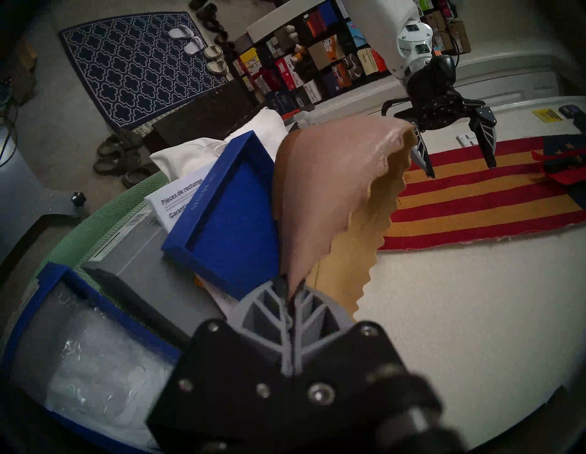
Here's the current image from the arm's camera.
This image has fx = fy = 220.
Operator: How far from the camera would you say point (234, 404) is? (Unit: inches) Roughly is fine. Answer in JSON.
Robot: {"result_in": 2}
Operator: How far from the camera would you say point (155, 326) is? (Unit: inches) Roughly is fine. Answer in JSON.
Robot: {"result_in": 9}
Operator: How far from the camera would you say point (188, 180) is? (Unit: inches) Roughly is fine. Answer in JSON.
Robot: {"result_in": 9}
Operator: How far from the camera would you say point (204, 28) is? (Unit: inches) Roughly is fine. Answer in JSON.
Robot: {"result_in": 67}
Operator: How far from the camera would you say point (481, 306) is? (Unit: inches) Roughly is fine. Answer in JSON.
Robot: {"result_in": 12}
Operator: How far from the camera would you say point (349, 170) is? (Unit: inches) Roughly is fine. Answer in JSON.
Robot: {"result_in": 4}
